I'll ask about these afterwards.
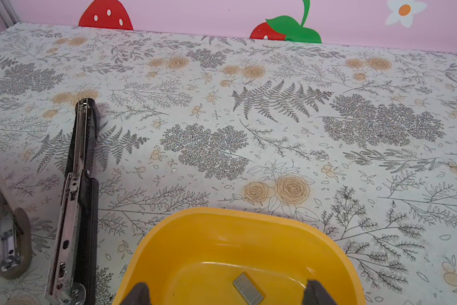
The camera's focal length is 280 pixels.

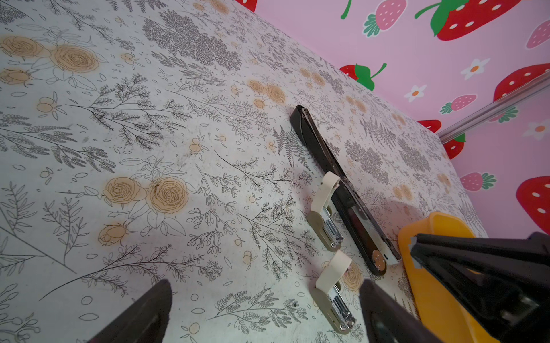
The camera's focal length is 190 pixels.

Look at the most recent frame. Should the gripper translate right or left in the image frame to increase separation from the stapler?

left

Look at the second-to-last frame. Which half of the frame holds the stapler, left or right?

left

